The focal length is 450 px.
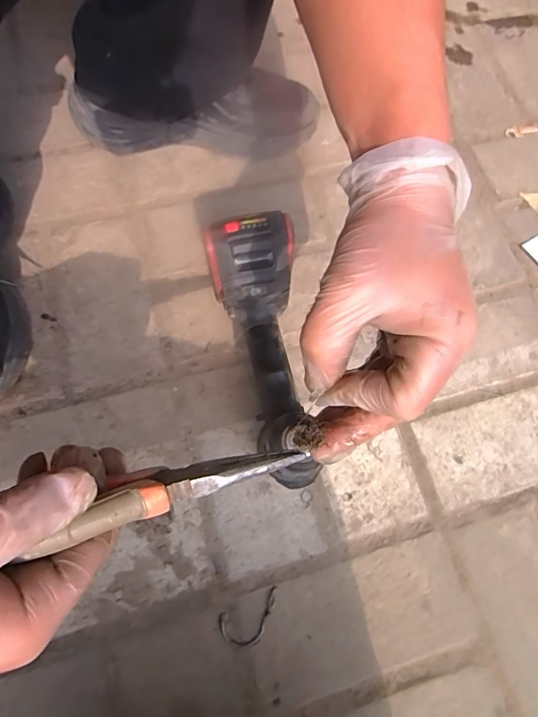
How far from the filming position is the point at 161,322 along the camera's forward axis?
449 millimetres

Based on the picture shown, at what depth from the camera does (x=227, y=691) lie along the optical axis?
350mm

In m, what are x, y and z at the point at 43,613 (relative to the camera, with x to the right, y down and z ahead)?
(-0.085, 0.096, 0.169)

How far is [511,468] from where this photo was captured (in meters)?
0.418

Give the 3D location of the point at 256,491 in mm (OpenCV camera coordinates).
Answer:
(-11, 118, 398)

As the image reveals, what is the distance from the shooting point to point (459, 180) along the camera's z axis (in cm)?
21.5

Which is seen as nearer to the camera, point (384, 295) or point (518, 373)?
point (384, 295)

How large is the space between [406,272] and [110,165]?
0.439m

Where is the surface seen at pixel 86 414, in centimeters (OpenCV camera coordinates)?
(-16.9, 5.2, 41.4)

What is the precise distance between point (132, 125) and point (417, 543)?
0.513 m

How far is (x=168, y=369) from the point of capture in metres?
0.434

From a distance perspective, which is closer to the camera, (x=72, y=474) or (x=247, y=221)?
(x=72, y=474)

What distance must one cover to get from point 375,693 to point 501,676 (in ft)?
0.338

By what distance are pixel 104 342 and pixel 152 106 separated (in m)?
0.234

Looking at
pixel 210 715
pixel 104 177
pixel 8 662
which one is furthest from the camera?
pixel 104 177

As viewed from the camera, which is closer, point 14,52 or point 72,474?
point 72,474

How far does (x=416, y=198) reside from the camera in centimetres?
20.5

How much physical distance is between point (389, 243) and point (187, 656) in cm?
34.8

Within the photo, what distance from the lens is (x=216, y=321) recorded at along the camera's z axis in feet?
1.477

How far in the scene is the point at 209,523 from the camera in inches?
15.40

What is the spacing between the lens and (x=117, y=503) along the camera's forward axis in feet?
0.633

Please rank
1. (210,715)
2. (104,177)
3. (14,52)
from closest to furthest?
(210,715) → (104,177) → (14,52)

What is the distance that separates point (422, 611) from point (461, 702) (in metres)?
0.069
